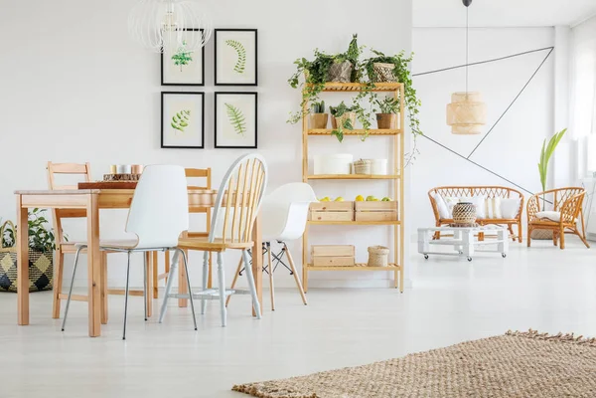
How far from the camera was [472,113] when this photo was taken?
992 cm

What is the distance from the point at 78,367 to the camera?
3.11 m

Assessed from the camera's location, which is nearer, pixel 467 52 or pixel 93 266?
pixel 93 266

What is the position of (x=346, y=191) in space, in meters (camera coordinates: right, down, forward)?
(0.36, -0.06, 5.91)

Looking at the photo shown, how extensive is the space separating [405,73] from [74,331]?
298 cm

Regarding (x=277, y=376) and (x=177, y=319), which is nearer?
(x=277, y=376)

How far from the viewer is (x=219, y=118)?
5.78 meters

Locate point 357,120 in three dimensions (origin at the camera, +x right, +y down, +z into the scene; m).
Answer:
(0.43, -0.57, 5.81)

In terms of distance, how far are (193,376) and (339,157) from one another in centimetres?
288

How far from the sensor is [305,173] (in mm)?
5559

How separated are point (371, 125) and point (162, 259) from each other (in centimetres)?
181

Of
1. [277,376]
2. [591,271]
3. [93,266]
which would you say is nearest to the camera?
[277,376]

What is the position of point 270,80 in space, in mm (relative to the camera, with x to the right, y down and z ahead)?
(-201, -873, 5824)

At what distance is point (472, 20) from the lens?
11445 mm

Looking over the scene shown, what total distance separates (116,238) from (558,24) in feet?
27.5

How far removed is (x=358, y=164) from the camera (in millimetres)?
5625

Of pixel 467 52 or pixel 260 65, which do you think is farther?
pixel 467 52

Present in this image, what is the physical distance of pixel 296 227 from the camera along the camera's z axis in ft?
15.9

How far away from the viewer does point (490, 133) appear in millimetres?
11945

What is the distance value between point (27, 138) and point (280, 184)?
1897 mm

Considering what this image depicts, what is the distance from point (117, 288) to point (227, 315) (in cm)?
148

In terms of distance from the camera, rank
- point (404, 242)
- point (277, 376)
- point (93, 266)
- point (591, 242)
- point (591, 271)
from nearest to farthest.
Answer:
point (277, 376) < point (93, 266) < point (404, 242) < point (591, 271) < point (591, 242)

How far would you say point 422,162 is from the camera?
12016mm
